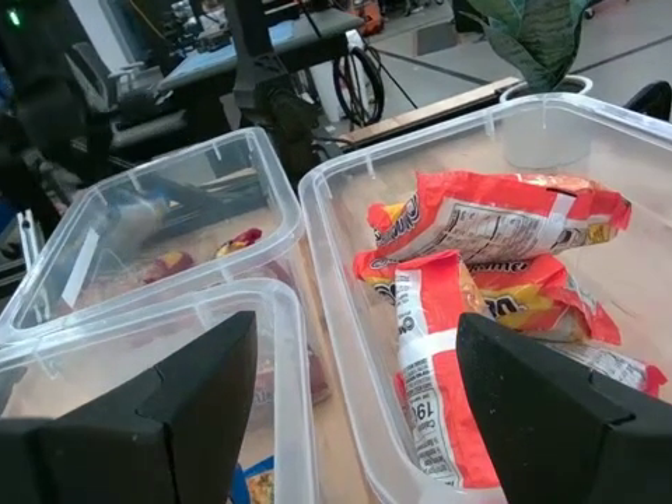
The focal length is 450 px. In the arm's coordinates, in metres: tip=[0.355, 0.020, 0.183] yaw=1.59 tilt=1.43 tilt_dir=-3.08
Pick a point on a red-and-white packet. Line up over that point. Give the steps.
Red-and-white packet: pixel (437, 293)
Where the gripper would land: (404, 448)
Error right in the image ≈ 0.025 m
Error up in the image ≈ 0.062 m
Image right, in the arm's axes = (cos(yaw), sin(yaw)) = (cos(1.59), sin(1.59)) = (-0.019, 1.000)
Image up, in the arm's axes = (-sin(yaw), cos(yaw)) = (-1.000, -0.019)
Move = error right × image right + error up × image up = 0.025 × (-0.019, 1.000) + 0.062 × (-1.000, -0.019) = (-0.062, 0.024) m
New position = tip + move = (0.355, 0.020) + (-0.062, 0.024) = (0.293, 0.044) m
Length of the move = √((-0.062)² + 0.024²) = 0.066 m
Lined up to begin with (within 0.02 m)? 0.066 ≥ 0.02, so no
